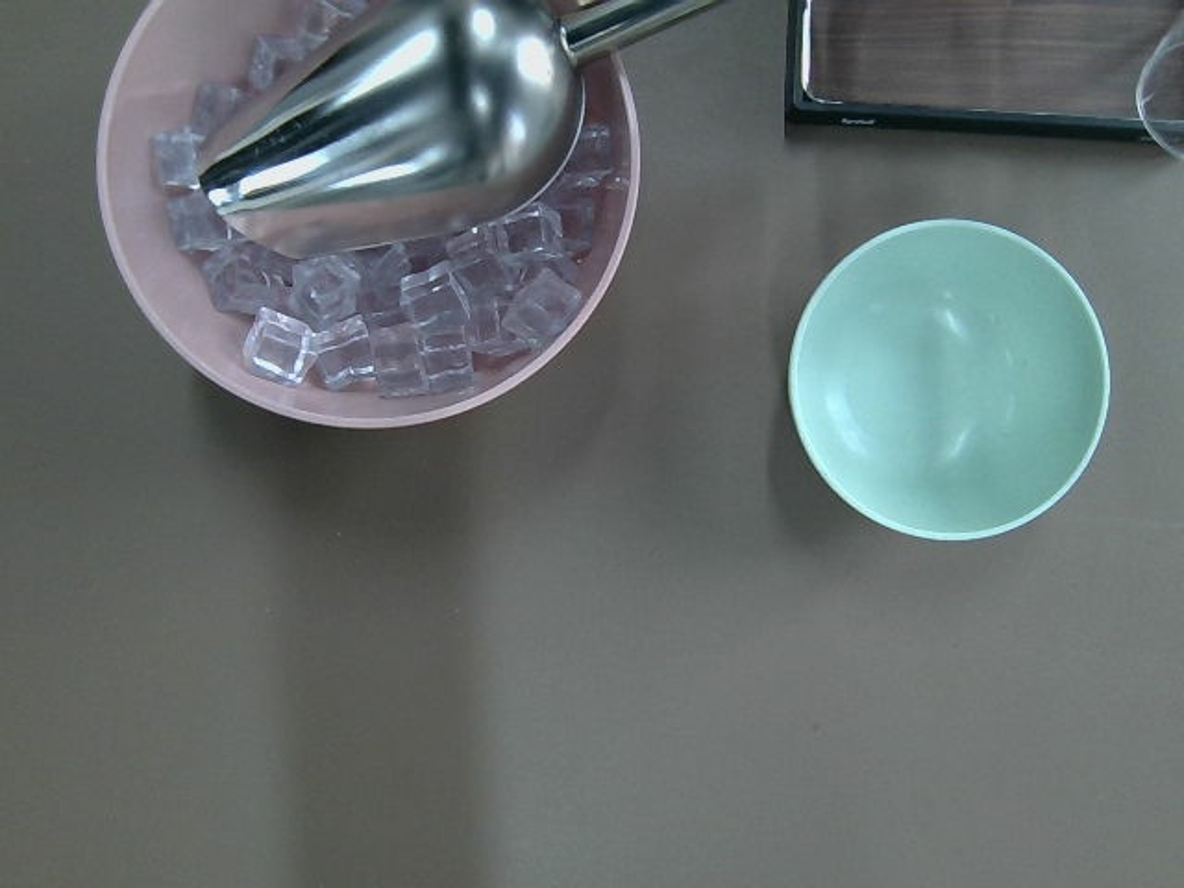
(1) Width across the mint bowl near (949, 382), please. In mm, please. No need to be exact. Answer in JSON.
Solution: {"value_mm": 135}
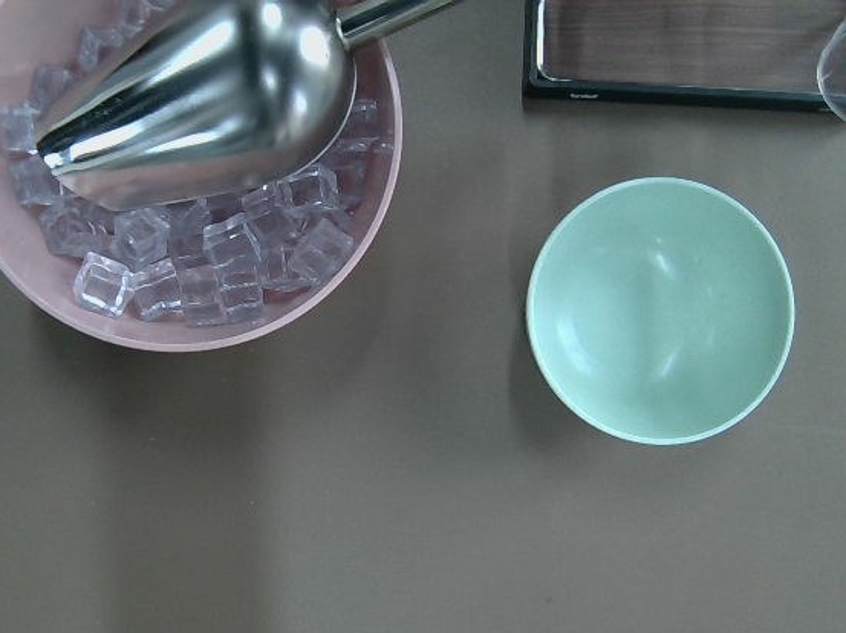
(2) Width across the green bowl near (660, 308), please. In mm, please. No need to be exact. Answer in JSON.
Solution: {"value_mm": 134}
